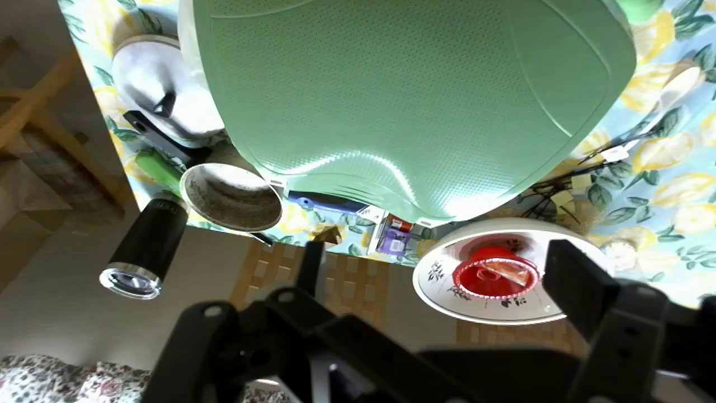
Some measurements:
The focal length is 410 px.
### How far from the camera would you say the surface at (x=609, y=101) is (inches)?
Roughly 10.3 inches

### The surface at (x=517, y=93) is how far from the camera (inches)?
Roughly 10.2 inches

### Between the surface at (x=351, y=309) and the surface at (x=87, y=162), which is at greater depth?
The surface at (x=87, y=162)

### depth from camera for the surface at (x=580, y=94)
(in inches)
Roughly 10.2 inches

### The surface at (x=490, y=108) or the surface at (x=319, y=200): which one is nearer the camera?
The surface at (x=490, y=108)

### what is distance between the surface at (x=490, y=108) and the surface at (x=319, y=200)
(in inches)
Roughly 16.3 inches

